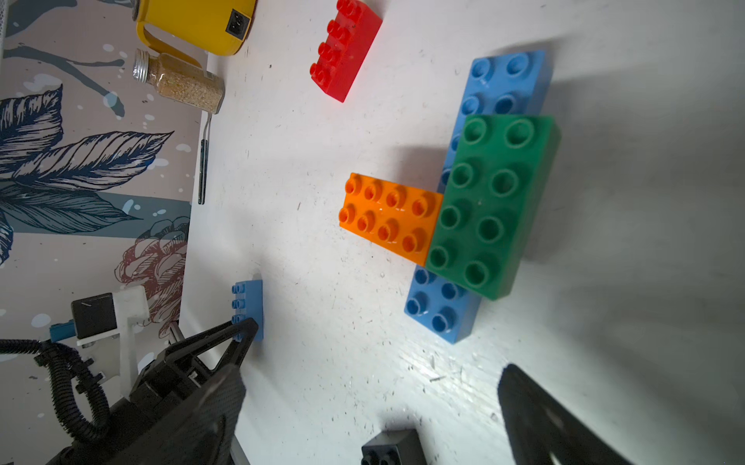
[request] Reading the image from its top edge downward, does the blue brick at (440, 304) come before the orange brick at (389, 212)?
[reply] no
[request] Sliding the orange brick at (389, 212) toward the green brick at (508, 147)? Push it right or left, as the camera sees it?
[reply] right
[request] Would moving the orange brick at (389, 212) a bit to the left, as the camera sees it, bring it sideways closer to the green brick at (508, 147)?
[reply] no
